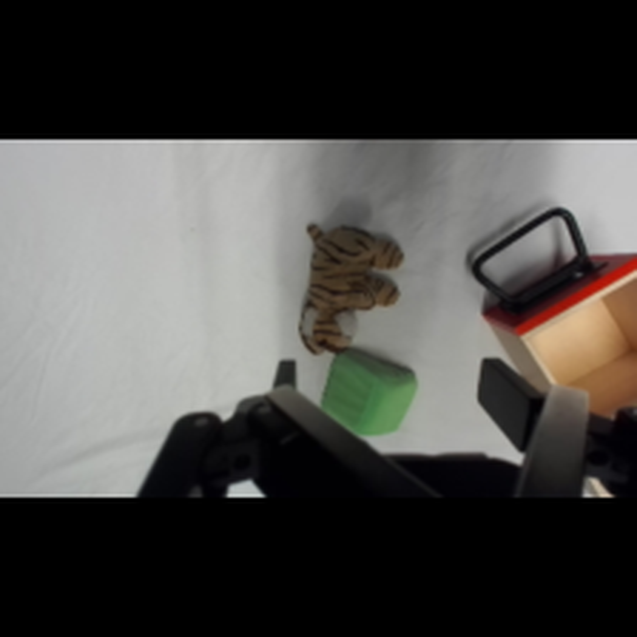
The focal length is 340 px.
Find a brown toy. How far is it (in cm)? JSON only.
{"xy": [342, 260], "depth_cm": 31.7}
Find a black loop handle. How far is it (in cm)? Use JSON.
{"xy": [581, 263], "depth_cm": 32.7}
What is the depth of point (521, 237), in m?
0.352
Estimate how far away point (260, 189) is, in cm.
36.6
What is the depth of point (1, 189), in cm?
37.7
